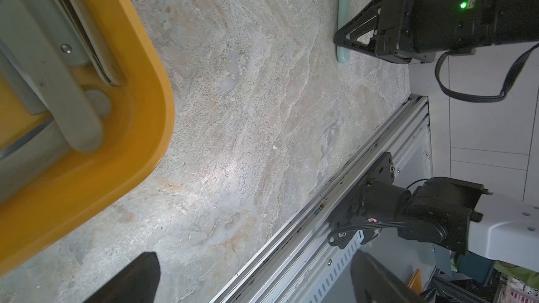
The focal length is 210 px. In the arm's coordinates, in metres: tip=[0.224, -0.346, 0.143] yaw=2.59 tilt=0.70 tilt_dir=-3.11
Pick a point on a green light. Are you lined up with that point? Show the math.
Green light: at (462, 4)
Where the gripper would land if it went straight down: (178, 185)
Gap right in the picture ≈ 0.228 m
Gap up in the picture ≈ 0.159 m
Picture right, in the arm's axes = (cos(yaw), sin(yaw)) = (cos(2.59), sin(2.59)) = (-0.852, 0.524)
Picture up, in the arm's axes = (-sin(yaw), cos(yaw)) = (-0.524, -0.852)
Move = gap right × picture right + gap up × picture up = 0.228 × (-0.852, 0.524) + 0.159 × (-0.524, -0.852) = (-0.278, -0.016) m
New position = tip + move = (0.224, -0.346) + (-0.278, -0.016) = (-0.054, -0.362) m
Distance to move = √((-0.278)² + (-0.016)²) = 0.278 m
Lined up (within 0.02 m)? 0.278 ≥ 0.02, so no
